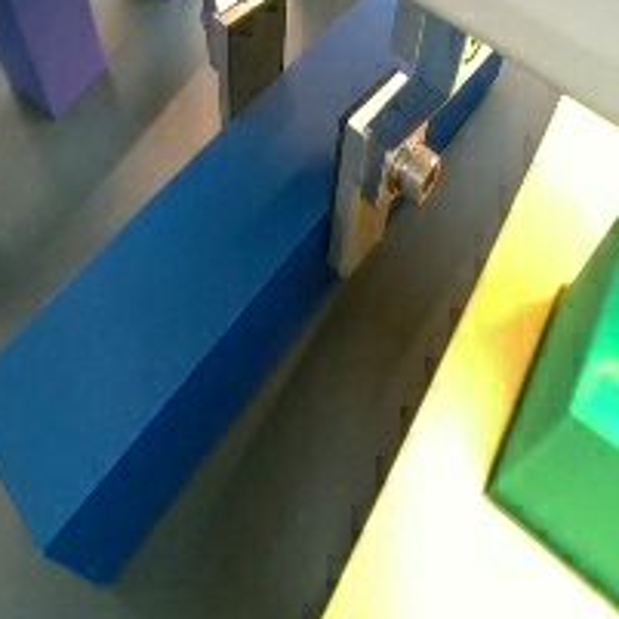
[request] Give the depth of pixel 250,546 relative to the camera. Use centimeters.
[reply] 12.9 centimeters
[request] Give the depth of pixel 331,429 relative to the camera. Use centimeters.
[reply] 14.3 centimeters
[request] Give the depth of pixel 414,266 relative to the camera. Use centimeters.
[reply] 16.7 centimeters
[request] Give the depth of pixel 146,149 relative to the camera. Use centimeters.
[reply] 18.2 centimeters
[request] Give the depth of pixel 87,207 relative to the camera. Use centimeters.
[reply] 17.0 centimeters
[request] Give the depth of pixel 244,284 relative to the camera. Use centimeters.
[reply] 13.0 centimeters
